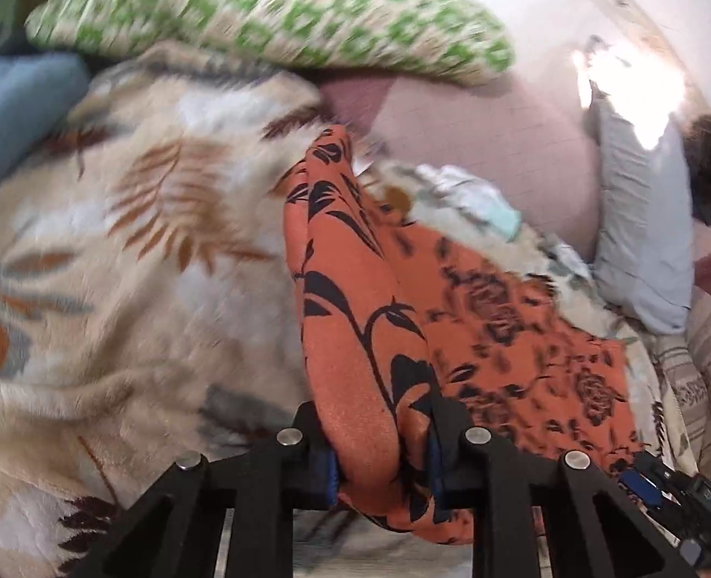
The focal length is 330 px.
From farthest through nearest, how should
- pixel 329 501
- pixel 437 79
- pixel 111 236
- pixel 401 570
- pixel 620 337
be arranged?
1. pixel 620 337
2. pixel 437 79
3. pixel 111 236
4. pixel 401 570
5. pixel 329 501

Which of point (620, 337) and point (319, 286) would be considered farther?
point (620, 337)

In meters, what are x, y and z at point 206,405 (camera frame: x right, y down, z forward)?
(-0.087, 0.067, 0.171)

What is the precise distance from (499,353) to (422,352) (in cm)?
20.8

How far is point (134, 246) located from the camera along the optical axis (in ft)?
0.651

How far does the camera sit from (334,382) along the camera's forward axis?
0.268 feet

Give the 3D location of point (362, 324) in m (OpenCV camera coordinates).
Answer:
(0.002, 0.010, 0.092)

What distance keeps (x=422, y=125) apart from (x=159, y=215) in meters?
0.362

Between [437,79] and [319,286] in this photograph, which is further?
[437,79]

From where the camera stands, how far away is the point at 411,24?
29.0 cm

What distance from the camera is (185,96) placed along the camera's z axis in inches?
11.98

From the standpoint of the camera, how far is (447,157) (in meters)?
0.446

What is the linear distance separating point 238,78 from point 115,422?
397mm

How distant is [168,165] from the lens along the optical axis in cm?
24.9

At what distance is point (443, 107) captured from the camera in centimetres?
40.7

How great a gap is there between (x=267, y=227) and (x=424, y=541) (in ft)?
0.860

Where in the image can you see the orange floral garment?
[347, 306]

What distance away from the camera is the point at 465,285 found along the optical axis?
294mm
